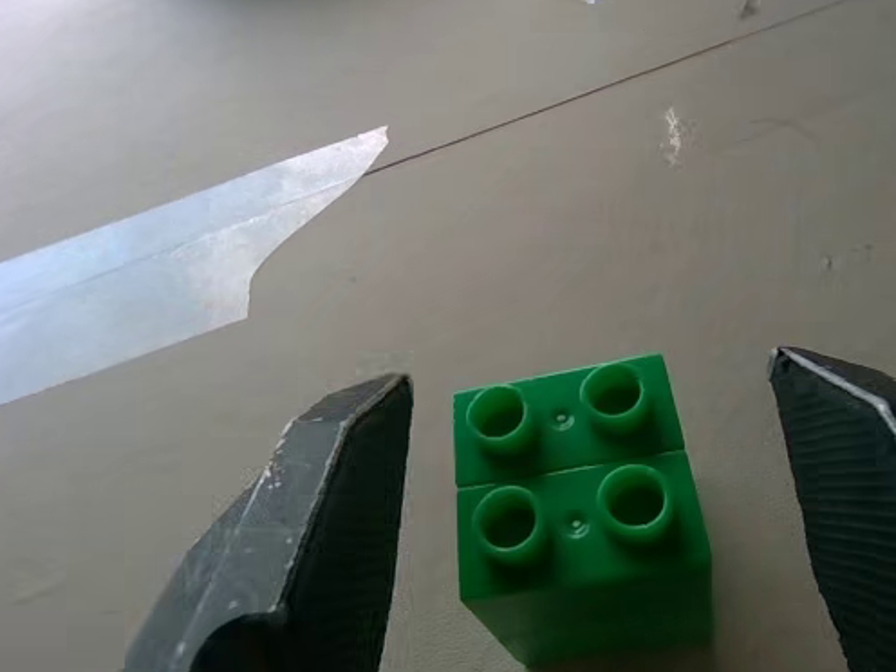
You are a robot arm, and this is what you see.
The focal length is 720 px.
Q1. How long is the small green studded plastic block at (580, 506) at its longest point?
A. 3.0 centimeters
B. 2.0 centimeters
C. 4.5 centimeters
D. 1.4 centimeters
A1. C

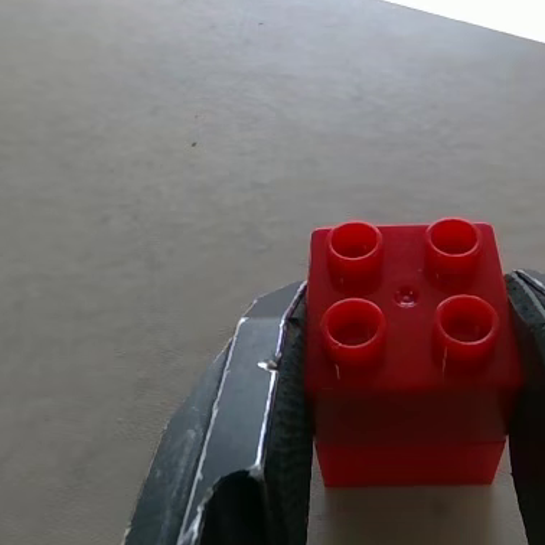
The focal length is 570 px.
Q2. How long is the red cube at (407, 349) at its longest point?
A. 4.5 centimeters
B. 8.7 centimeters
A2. A

